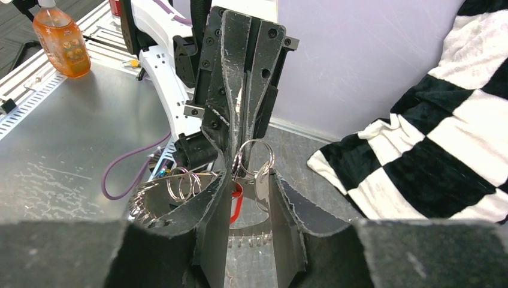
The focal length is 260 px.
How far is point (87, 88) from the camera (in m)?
0.711
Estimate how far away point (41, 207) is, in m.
0.516
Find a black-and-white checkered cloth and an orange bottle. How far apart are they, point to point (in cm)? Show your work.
Black-and-white checkered cloth: pixel (419, 168), depth ≈ 55.9 cm
Orange bottle: pixel (55, 27), depth ≈ 60.5 cm
Gap across the image ≈ 88.9 cm
Depth gap = 60.5 − 55.9 = 4.6 cm
Total distance = √(gap across the image² + depth gap²) = √(88.9² + 4.6²) = 89.0 cm
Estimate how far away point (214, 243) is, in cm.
7.8
